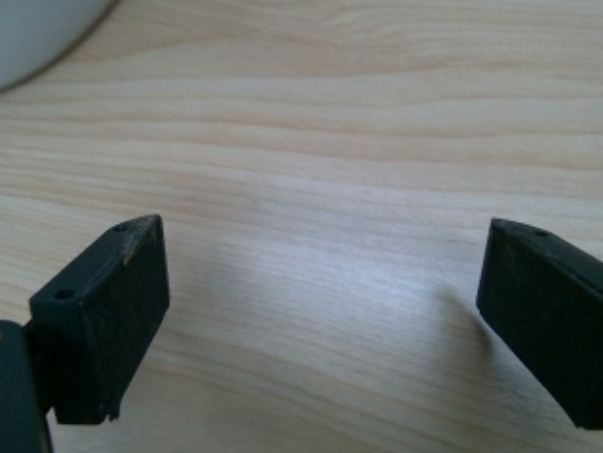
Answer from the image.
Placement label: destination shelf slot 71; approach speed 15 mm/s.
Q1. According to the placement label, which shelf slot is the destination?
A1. Slot 71

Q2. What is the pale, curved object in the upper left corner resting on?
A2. The pale, curved object is resting on a surface with a wood-grain pattern.

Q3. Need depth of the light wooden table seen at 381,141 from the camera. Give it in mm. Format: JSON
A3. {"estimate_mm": 134}

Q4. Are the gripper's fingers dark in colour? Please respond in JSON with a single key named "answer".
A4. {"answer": "yes"}

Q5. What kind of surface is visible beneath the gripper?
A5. A light wood-grain tabletop

